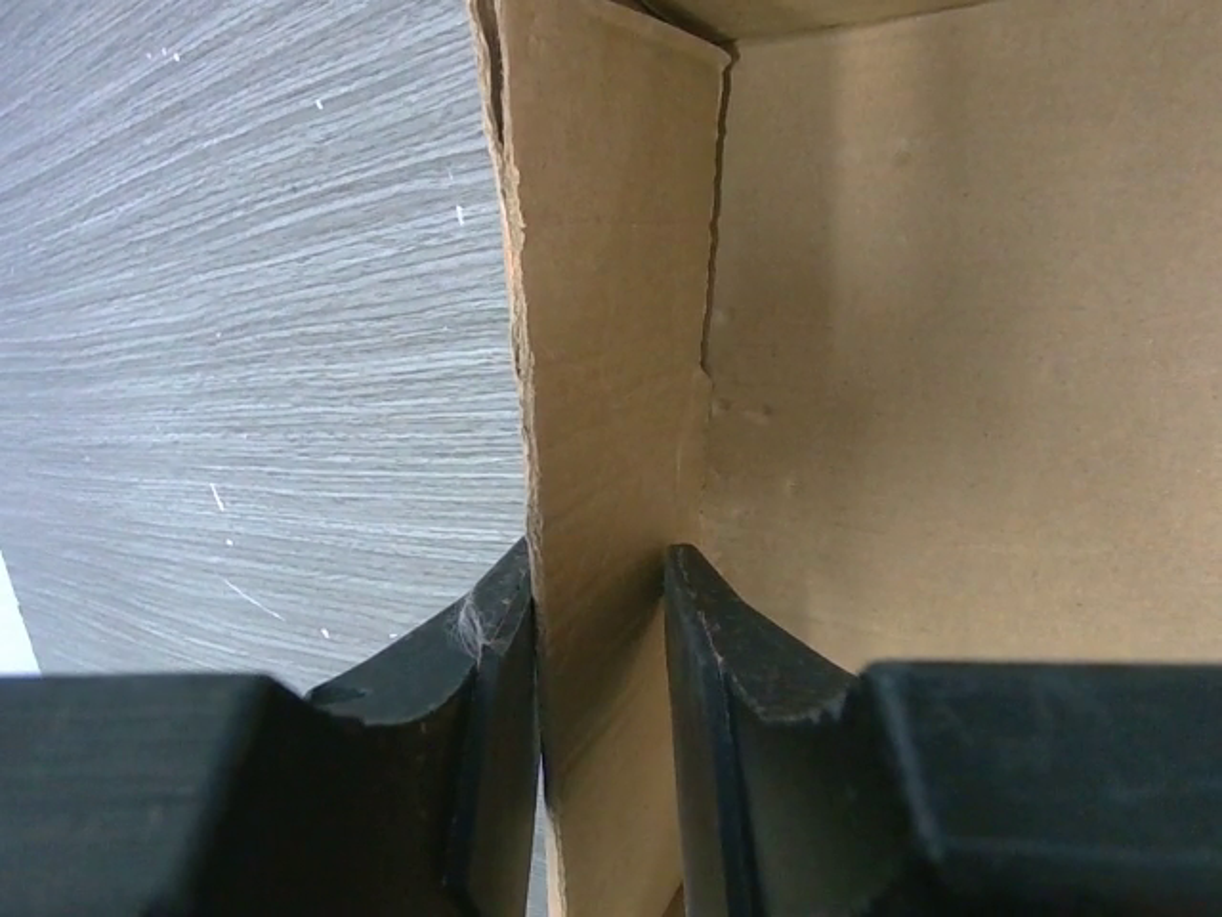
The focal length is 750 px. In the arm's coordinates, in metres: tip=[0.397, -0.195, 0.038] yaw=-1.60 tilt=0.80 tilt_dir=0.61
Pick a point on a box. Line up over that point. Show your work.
Box: at (867, 268)
Spot straight below the gripper: (659, 512)
Offset right in the picture ≈ 0.041 m
Offset up in the picture ≈ 0.055 m
Picture right, in the arm's axes = (cos(yaw), sin(yaw)) = (cos(-1.60), sin(-1.60)) = (-0.029, -1.000)
Picture up, in the arm's axes = (-sin(yaw), cos(yaw)) = (1.000, -0.029)
Move = offset right · picture right + offset up · picture up = 0.041 · (-0.029, -1.000) + 0.055 · (1.000, -0.029) = (0.054, -0.043) m
New position = tip + move = (0.397, -0.195) + (0.054, -0.043) = (0.451, -0.238) m
Distance to move = √(0.054² + (-0.043)²) = 0.069 m
Lined up before moving (within 0.02 m)? 0.069 ≥ 0.02, so no
